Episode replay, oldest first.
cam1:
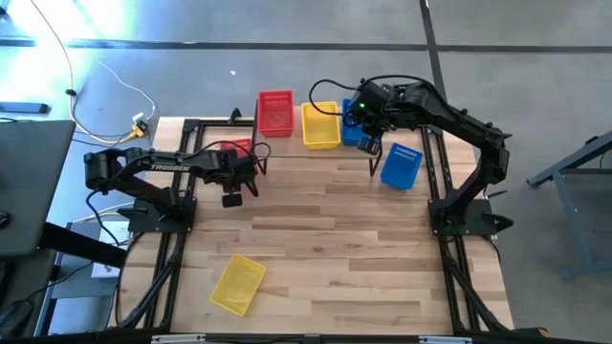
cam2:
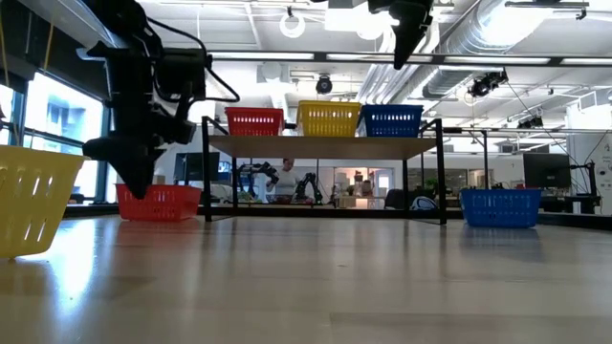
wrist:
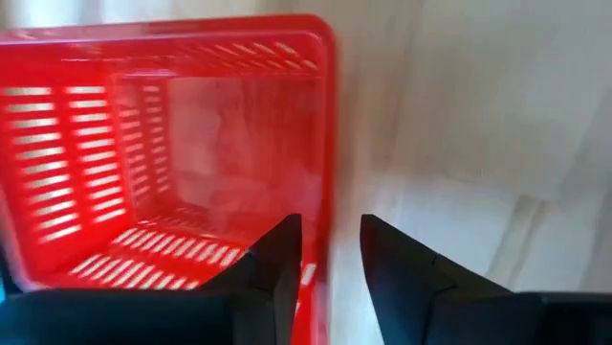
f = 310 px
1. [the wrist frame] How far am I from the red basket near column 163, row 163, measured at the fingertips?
112 millimeters
